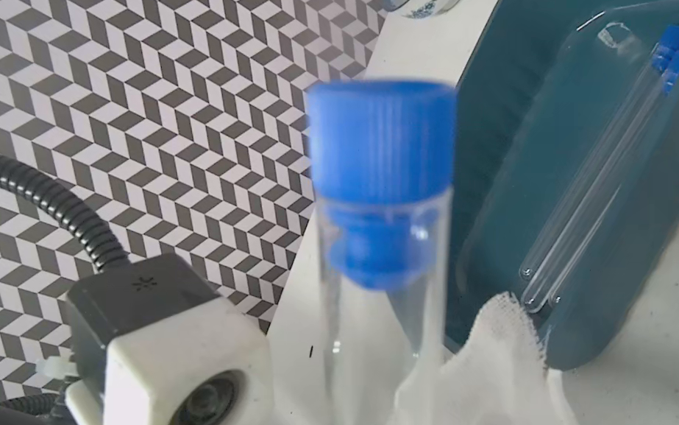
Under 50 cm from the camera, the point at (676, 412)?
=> yes
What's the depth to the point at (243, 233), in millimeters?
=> Roughly 652 mm.
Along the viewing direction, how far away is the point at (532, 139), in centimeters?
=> Its depth is about 35.4 cm.
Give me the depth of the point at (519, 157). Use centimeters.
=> The camera is 35.6 cm from the point at (519, 157).
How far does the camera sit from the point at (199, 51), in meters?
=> The camera is 0.602 m from the point at (199, 51).
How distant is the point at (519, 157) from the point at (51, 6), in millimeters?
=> Estimated: 497 mm.
